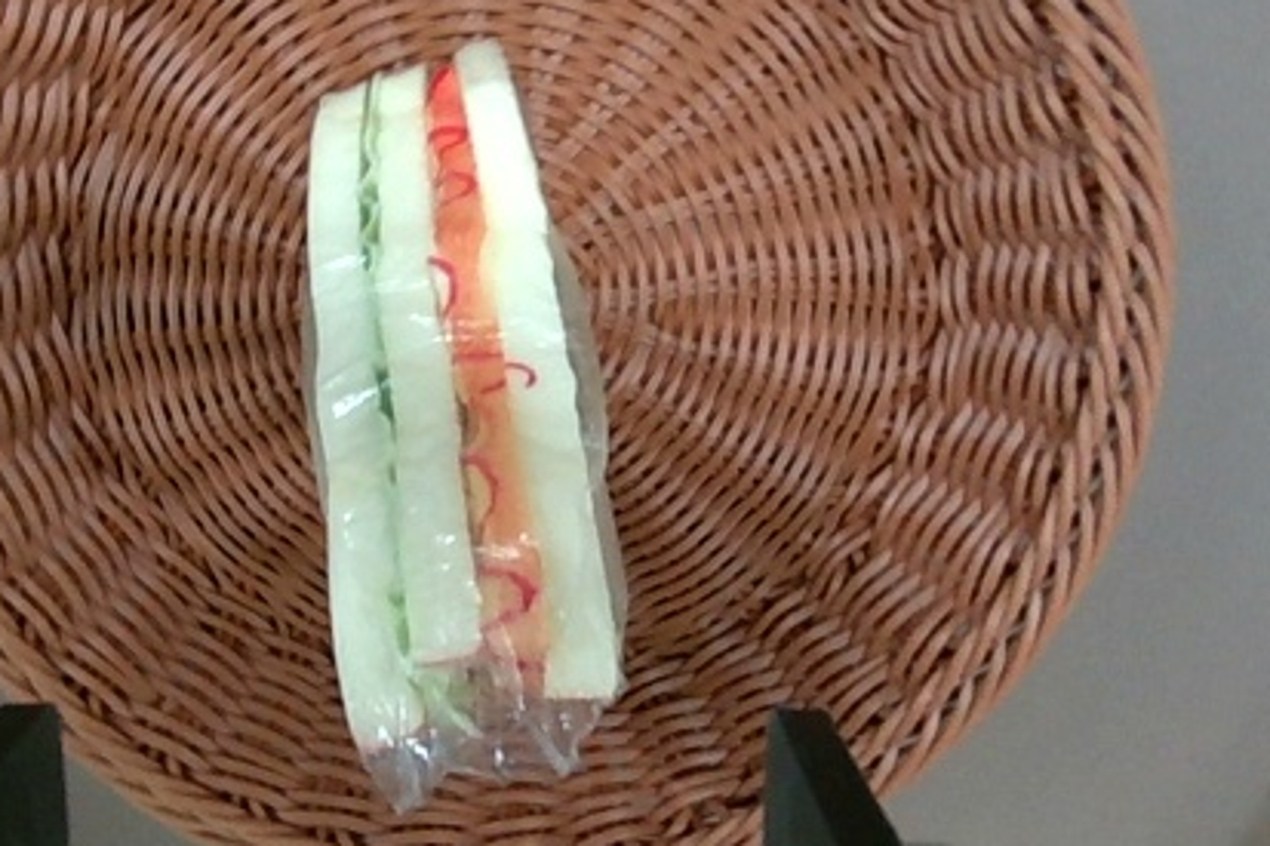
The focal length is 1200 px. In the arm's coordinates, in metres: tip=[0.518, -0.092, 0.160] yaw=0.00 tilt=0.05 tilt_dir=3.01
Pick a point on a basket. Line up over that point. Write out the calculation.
Basket: at (801, 4)
Where the gripper would land: (449, 621)
Gap right in the image ≈ 0.076 m
Gap up in the image ≈ 0.112 m
Image right, in the arm's axes = (cos(yaw), sin(yaw)) = (cos(0.00), sin(0.00)) = (1.000, 0.000)
Image up, in the arm's axes = (-sin(yaw), cos(yaw)) = (0.000, 1.000)
Move = gap right · image right + gap up · image up = 0.076 · (1.000, 0.000) + 0.112 · (0.000, 1.000) = (0.076, 0.112) m
New position = tip + move = (0.518, -0.092) + (0.076, 0.112) = (0.594, 0.020) m
Length of the move = √(0.076² + 0.112²) = 0.135 m
Lined up to begin with (within 0.02 m)? 0.135 ≥ 0.02, so no
